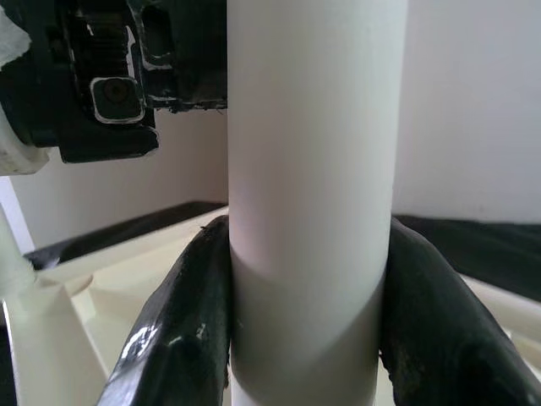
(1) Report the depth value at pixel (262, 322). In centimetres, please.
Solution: About 7.0 centimetres
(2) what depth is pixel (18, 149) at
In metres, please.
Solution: About 0.089 metres
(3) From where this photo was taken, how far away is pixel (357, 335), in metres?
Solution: About 0.069 metres
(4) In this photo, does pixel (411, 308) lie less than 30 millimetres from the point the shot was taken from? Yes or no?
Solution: No
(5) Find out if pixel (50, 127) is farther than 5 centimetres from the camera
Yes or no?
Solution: Yes
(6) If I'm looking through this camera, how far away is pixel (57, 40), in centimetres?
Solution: About 8.1 centimetres
